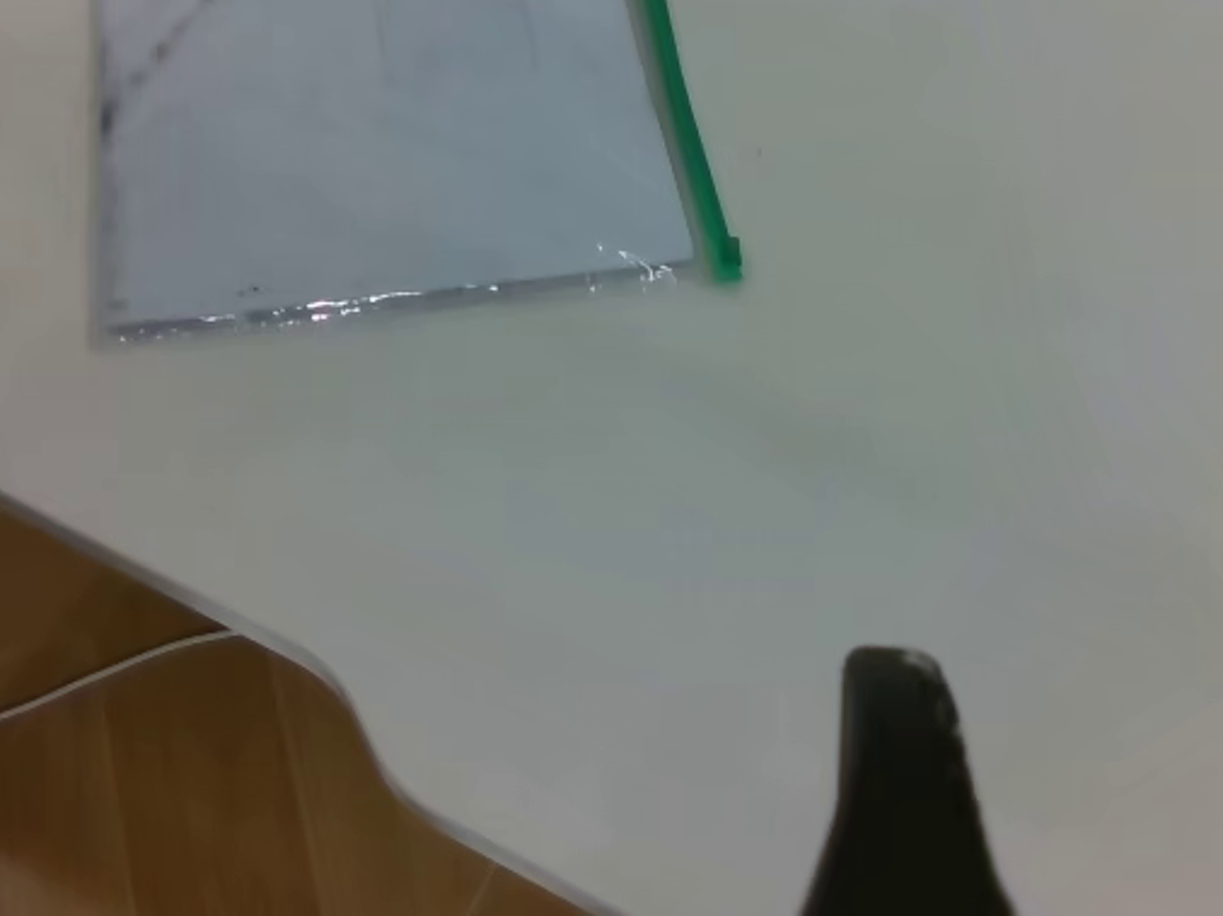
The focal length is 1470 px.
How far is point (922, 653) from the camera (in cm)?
49.3
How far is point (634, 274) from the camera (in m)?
0.56
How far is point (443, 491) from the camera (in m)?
0.51
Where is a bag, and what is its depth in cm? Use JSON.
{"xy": [373, 73], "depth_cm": 60.2}
